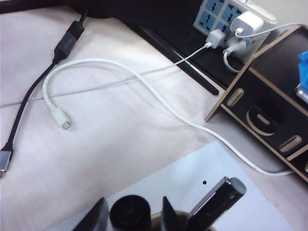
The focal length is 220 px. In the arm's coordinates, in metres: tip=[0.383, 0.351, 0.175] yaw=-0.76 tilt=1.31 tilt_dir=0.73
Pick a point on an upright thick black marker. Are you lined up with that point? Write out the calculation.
Upright thick black marker: pixel (130, 212)
Where the gripper would land if lowered straight down: (133, 205)
Gap right in the picture ≈ -0.001 m
Gap up in the picture ≈ -0.003 m
Picture right, in the arm's axes = (cos(yaw), sin(yaw)) = (cos(-0.76), sin(-0.76)) = (0.725, -0.689)
Picture up, in the arm's axes = (-sin(yaw), cos(yaw)) = (0.689, 0.725)
Move = gap right × picture right + gap up × picture up = -0.001 × (0.725, -0.689) + (-0.003) × (0.689, 0.725) = (-0.003, -0.001) m
New position = tip + move = (0.383, 0.351) + (-0.003, -0.001) = (0.380, 0.350) m
Distance to move = √((-0.003)² + (-0.001)²) = 0.003 m
Lined up (within 0.02 m)? 0.003 < 0.02, so yes
